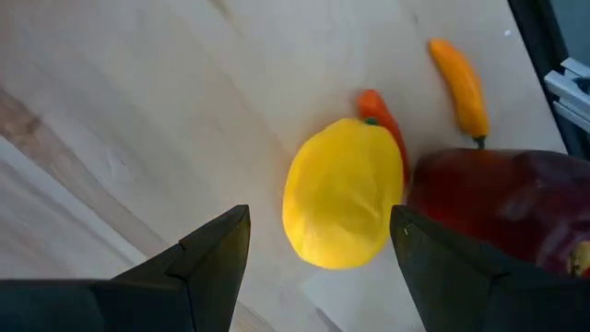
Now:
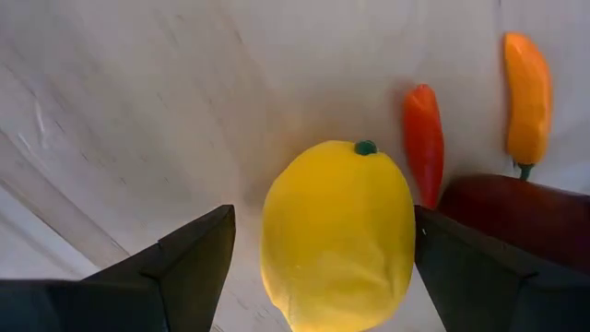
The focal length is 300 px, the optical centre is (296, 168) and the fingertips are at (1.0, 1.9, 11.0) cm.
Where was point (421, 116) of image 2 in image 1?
[374, 115]
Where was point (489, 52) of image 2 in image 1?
[420, 55]
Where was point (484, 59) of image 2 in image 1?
[417, 61]
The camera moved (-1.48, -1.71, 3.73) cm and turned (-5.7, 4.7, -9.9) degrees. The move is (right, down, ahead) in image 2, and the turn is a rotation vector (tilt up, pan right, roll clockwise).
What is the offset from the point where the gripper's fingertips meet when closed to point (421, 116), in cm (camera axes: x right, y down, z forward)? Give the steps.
Match in image 1: (374, 115)
Lens distortion: small
With the camera's turn undone = (374, 115) rotated by (5.7, -4.7, 9.9) degrees = (360, 97)
Shift in x = 360 - 421 = -61 px
Pixels from centre = 360 - 296 = 64 px
Depth = (focal length · move right - pixels from centre · move ahead) / shift = (300 · (-1.48) - 64 · 3.73) / (-61) = (-444 - 238.72) / (-61) = -682.72 / (-61) = 11.2 cm
Right of the camera = (x - centre x) · depth / focal length = (421 - 296) · 11.2 / 300 = 4.7 cm
Down from the camera = (y - centre y) · depth / focal length = (116 - 168) · 11.2 / 300 = -1.9 cm
From the fingertips = (right, down, depth) - fingertips = (4.7, -1.9, 11.2) - (1.0, 1.9, 11.0) = (3.7, -3.8, 0.2) cm
Between the fingers? no
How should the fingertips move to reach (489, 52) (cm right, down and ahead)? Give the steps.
Match in image 1: (420, 55)
Lens distortion: small
With the camera's turn undone = (420, 55) rotated by (5.7, -4.7, 9.9) degrees = (416, 46)
Shift in x = 416 - 489 = -73 px
Pixels from centre = 416 - 296 = 120 px
Depth = (focal length · move right - pixels from centre · move ahead) / shift = (300 · (-1.48) - 120 · 3.73) / (-73) = (-444 - 447.6) / (-73) = -891.6 / (-73) = 12.2 cm
Right of the camera ≈ 8.0 cm
Down from the camera ≈ -4.8 cm
From the fingertips = (right, down, depth) - fingertips = (8.0, -4.8, 12.2) - (1.0, 1.9, 11.0) = (7.0, -6.7, 1.2) cm
Between the fingers? no
